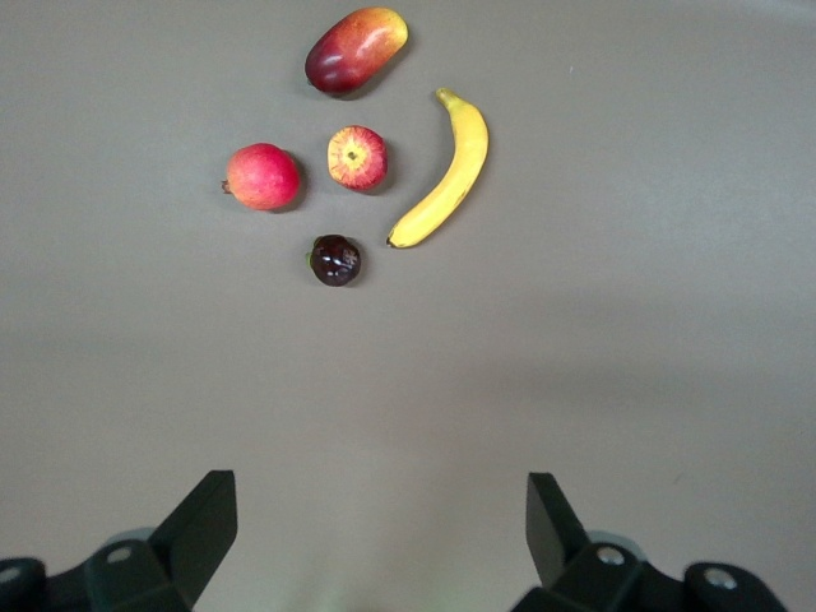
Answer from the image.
- Tell me if the apple near (358, 156) is wider than 5 inches. Answer yes or no.
- No.
- how far apart the banana near (440, 203) and the apple near (358, 156)
- 4.2 inches.
- From where this photo was taken, how far away is the apple near (358, 156)?
- 21.2 inches.
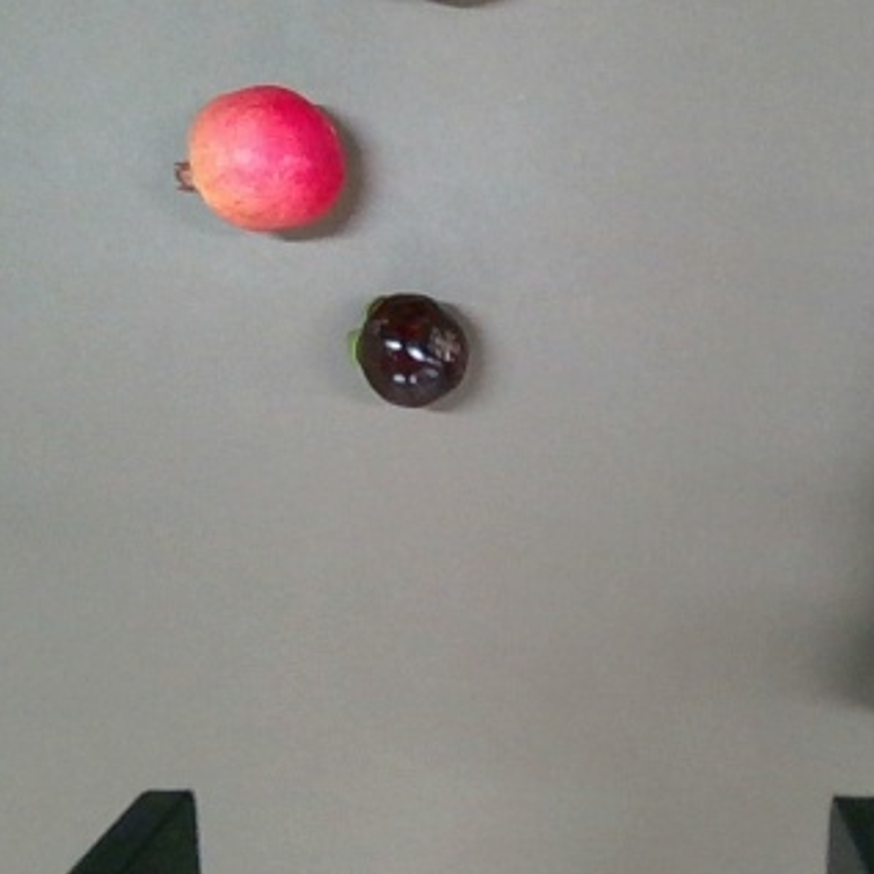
- Tell me if the pinkish-red fruit near (268, 153) is wider than 2 inches. Answer yes or no.
- Yes.
- From where this photo was taken, how far away is the pinkish-red fruit near (268, 153)?
- 21.2 inches.
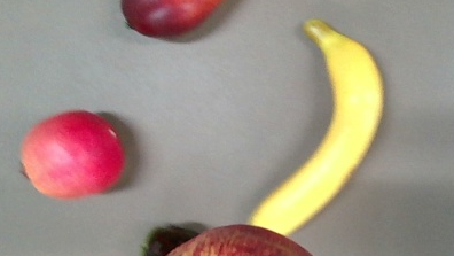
- From where this photo was taken, how far away is the banana?
- 14.3 inches.
